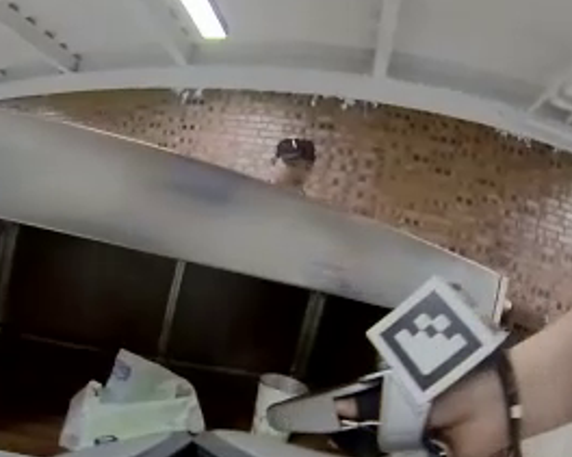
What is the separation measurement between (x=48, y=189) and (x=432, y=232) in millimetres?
2358

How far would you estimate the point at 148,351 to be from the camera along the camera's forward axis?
0.561 meters

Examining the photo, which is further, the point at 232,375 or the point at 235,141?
the point at 235,141

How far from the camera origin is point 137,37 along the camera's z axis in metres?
2.137

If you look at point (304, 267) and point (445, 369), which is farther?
point (304, 267)

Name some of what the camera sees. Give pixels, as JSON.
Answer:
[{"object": "white plastic-wrapped tissue pack", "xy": [135, 399]}]

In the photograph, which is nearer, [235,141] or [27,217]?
[27,217]

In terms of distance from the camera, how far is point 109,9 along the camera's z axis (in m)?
1.831

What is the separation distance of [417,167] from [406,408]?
2.334 m

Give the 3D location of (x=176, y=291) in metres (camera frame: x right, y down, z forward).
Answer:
(-0.204, 0.119, 0.594)

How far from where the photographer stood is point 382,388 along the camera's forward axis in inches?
9.33

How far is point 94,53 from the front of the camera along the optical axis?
7.419 ft

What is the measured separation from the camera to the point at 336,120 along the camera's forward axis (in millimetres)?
2387

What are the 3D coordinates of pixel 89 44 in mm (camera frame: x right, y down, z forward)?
(-1412, -1539, 2151)

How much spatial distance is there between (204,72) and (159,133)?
0.590m

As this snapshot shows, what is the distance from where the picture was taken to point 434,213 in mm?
2290

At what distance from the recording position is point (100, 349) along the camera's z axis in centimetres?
51.8

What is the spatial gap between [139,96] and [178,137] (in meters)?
0.507
